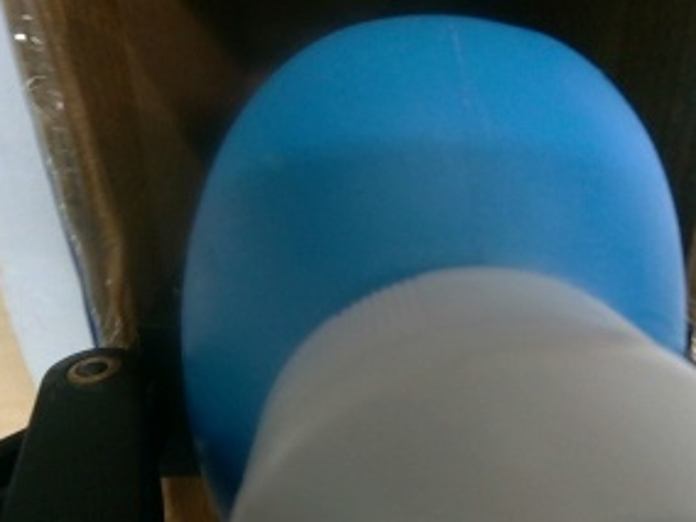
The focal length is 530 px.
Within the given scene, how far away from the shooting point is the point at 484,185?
2.95 inches

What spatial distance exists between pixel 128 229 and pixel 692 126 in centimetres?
8.9

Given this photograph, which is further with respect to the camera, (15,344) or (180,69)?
(15,344)

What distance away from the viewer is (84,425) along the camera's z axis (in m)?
0.075

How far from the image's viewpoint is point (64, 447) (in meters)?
0.071

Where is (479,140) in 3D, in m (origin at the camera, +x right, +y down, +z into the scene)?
(0.019, -0.017, 0.076)

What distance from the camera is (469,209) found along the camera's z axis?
0.075 meters

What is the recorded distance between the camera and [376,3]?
215mm

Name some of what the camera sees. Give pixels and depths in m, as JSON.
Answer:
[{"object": "box", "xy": [96, 180], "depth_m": 0.081}, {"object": "blue bottle", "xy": [427, 189], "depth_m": 0.075}]

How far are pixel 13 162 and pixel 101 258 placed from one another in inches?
8.02

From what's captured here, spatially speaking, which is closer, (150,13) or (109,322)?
(109,322)

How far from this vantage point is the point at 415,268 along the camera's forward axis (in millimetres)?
75

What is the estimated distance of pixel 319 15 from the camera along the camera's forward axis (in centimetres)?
21.6

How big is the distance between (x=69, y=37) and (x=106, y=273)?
0.115 feet

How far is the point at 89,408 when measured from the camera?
78mm

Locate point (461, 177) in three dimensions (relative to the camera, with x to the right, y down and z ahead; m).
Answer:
(0.016, -0.012, 0.075)

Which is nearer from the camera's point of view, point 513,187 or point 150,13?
point 513,187

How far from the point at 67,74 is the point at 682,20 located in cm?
9.3
